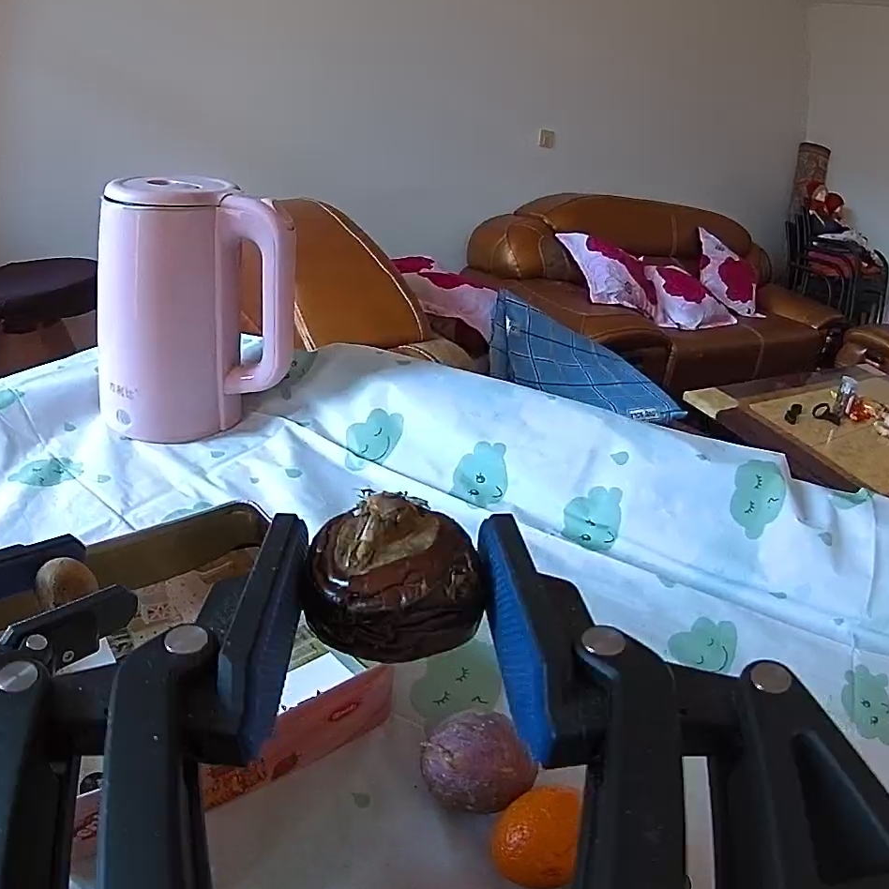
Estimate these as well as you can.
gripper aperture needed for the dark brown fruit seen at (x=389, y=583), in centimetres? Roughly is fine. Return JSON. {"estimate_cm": 4}
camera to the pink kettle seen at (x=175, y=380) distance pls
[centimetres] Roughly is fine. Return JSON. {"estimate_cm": 46}
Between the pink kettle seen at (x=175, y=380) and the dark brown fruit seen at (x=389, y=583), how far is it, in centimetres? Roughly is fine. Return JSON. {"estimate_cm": 41}
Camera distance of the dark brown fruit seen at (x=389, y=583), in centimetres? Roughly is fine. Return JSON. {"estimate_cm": 10}
